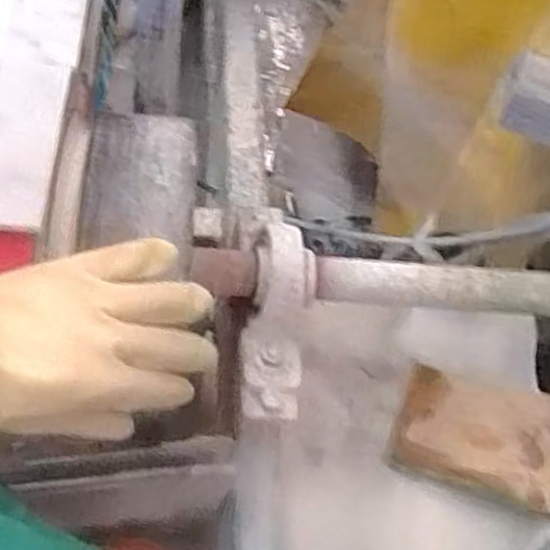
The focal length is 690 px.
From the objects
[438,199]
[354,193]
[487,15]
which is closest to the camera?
[487,15]

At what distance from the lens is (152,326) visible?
461 millimetres

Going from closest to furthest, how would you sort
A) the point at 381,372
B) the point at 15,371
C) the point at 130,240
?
the point at 15,371
the point at 130,240
the point at 381,372

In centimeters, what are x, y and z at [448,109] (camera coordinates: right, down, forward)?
(20.0, -19.6, 83.7)

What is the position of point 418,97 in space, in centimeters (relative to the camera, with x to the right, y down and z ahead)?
(17.4, -22.1, 87.2)

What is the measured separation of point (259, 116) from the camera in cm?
91.0

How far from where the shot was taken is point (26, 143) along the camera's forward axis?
0.461m

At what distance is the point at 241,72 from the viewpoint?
944mm

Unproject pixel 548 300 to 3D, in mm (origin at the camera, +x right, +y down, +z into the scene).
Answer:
(236, 21, 648)

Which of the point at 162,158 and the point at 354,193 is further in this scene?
the point at 354,193

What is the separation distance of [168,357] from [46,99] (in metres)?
0.211

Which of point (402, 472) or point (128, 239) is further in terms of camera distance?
point (402, 472)

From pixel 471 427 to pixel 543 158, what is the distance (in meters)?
0.292

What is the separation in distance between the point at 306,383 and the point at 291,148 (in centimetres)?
84.3

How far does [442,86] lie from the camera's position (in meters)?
0.820

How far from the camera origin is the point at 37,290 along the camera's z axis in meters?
0.439

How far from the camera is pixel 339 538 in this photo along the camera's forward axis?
733 mm

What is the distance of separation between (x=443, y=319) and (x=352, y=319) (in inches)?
4.23

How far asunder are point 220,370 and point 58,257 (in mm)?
244

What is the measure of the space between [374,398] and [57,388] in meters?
0.470

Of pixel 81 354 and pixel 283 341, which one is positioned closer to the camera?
pixel 81 354

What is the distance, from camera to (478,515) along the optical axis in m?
0.733

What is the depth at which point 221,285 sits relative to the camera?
0.606 meters
